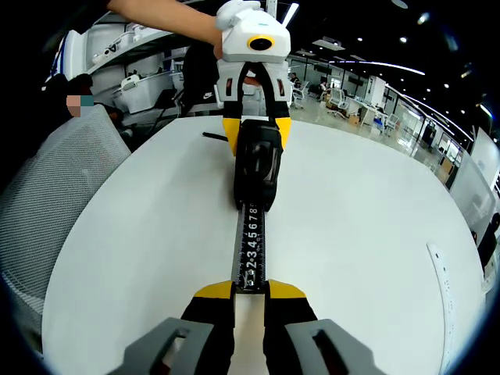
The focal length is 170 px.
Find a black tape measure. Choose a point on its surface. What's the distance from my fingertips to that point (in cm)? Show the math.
Where the fingertips would meet: at (256, 274), depth: about 12.5 cm
Black tape measure: at (251, 281), depth: about 11.3 cm
Forward = object depth - fingertip depth = 11.3 - 12.5 = -1.2 cm
Right of the fingertips: about -0.5 cm
Down from the fingertips: about 0.0 cm
Straight-line distance = sqrt(forward^2 + right^2 + down^2) = sqrt((-1.2)^2 + (-0.5)^2 + 0.0^2) = 1.3 cm
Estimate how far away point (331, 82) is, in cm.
363.1
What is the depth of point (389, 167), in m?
0.294
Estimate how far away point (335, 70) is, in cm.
333.3
